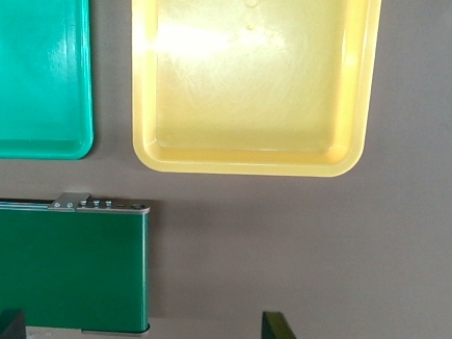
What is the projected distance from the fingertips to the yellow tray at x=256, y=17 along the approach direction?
~316 millimeters.
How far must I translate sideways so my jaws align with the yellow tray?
Right by 107 millimeters.
